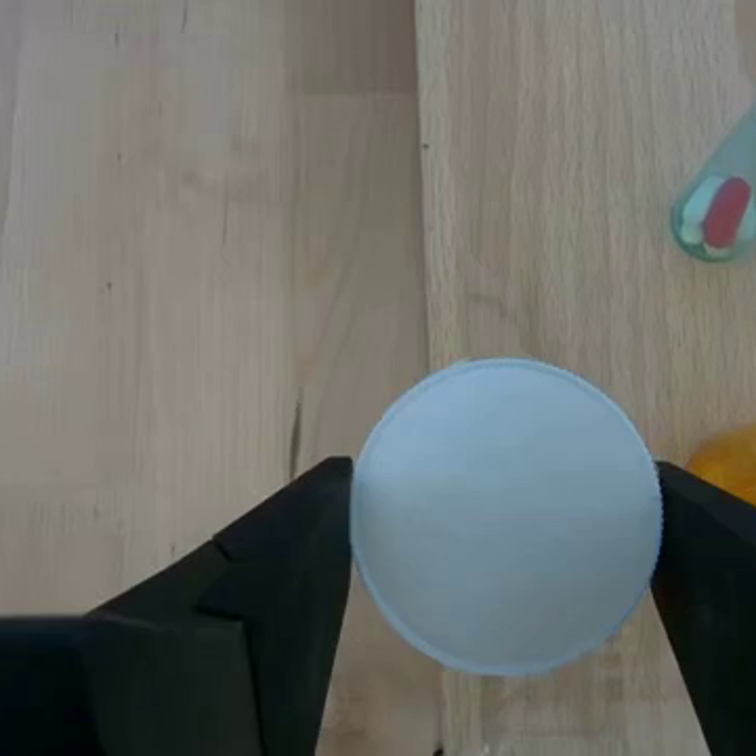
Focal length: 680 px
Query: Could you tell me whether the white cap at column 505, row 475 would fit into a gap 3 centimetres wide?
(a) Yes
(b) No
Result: b
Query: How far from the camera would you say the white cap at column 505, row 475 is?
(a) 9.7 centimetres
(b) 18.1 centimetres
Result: a
